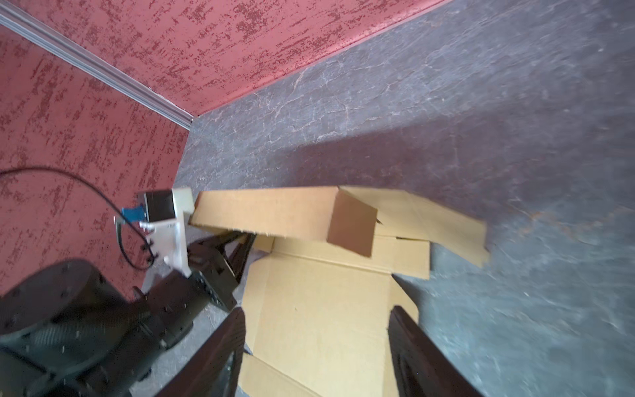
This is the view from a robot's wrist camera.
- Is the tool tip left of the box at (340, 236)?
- yes
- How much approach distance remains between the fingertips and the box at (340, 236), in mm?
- 63 mm
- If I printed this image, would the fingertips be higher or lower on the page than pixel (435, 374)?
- higher
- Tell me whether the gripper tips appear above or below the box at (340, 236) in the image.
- below
